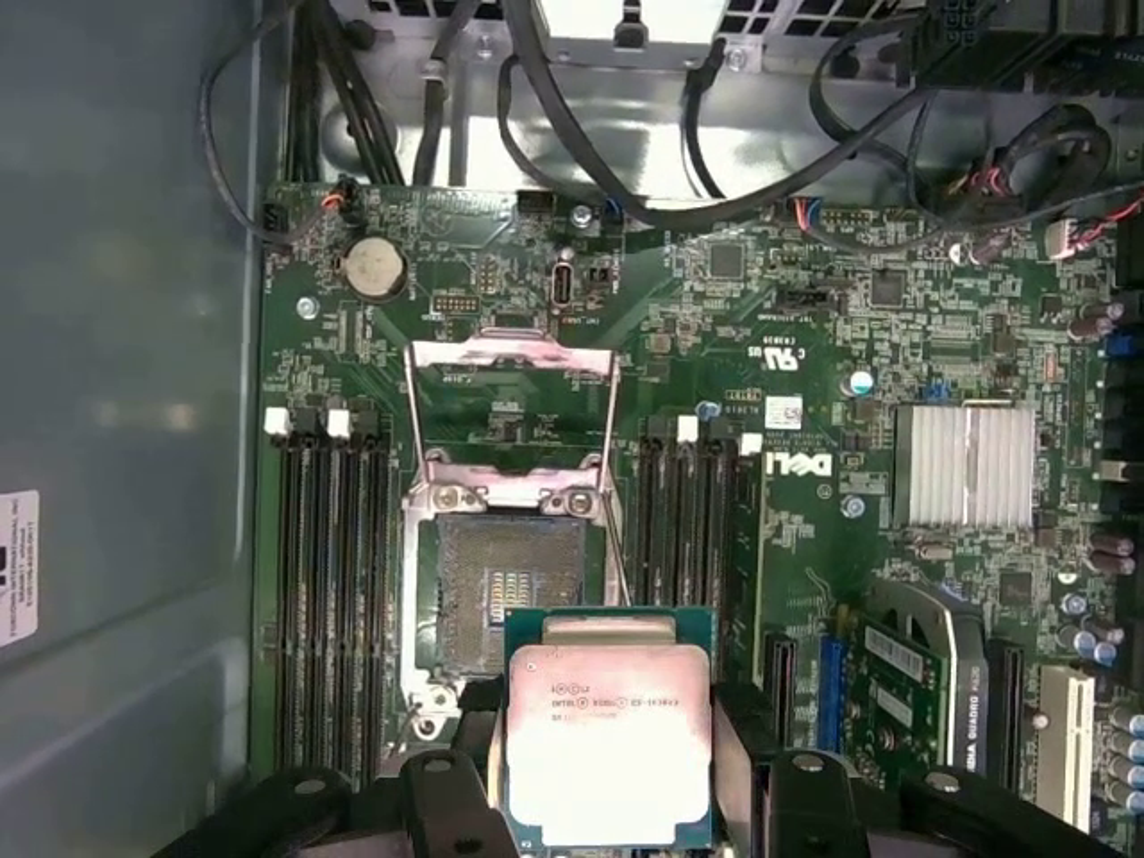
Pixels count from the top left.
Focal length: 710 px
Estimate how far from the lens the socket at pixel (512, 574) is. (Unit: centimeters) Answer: 24.8 centimeters.
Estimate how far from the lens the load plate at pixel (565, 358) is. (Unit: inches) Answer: 8.0 inches.
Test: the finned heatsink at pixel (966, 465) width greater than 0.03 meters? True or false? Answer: True.
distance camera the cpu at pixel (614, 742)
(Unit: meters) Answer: 0.145 meters.
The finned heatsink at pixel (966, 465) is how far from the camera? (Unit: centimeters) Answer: 24.3 centimeters.
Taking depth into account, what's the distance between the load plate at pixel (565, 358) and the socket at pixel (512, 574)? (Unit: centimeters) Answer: 8.6 centimeters.
